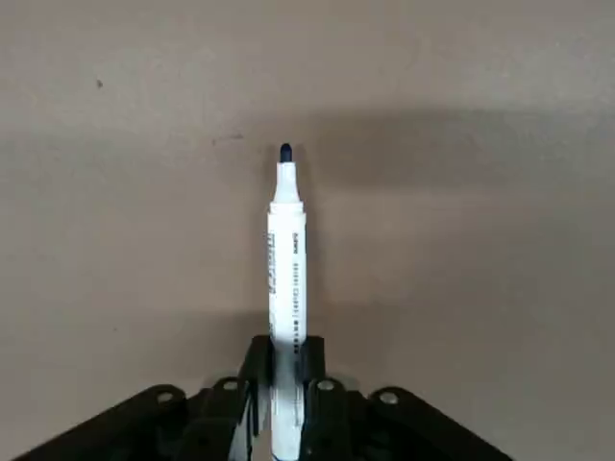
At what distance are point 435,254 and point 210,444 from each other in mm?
114

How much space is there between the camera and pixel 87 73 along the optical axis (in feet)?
0.456

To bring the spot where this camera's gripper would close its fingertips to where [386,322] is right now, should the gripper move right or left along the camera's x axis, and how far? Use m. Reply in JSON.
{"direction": "right", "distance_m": 0.042}

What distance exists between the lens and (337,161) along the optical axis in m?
0.147

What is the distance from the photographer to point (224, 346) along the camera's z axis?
6.62 inches

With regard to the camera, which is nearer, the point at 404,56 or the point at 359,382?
the point at 404,56

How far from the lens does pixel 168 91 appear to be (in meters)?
0.141

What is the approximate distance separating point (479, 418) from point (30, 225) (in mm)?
220

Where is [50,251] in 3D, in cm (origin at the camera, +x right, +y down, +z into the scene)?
(-11.0, 0.7, 15.7)

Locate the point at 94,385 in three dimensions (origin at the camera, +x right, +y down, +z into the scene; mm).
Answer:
(-101, 71, 174)

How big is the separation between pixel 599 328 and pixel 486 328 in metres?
0.050

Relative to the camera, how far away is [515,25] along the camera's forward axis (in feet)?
0.438

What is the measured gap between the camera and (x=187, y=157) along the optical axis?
0.482 ft

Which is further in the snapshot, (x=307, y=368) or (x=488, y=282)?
(x=488, y=282)

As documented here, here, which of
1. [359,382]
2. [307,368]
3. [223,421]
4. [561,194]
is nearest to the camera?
[223,421]

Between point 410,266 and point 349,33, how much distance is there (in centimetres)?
9.4

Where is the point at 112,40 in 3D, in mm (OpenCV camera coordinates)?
(-72, -72, 136)

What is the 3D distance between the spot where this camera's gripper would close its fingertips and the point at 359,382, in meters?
0.040

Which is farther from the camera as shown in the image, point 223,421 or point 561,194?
point 561,194

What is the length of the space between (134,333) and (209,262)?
5.0 centimetres

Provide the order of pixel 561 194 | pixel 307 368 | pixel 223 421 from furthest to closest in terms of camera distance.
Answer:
pixel 561 194 > pixel 307 368 > pixel 223 421

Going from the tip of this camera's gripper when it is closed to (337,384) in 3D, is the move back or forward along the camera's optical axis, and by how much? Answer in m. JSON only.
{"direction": "back", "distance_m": 0.048}

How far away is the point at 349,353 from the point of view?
0.554 feet

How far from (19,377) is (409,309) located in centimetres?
18.3

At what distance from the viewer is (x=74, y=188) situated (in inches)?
5.92

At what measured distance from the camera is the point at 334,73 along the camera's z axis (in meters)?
0.138

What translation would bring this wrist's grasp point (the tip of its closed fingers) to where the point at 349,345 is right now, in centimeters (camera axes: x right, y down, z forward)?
(2.6, -0.1, 1.2)
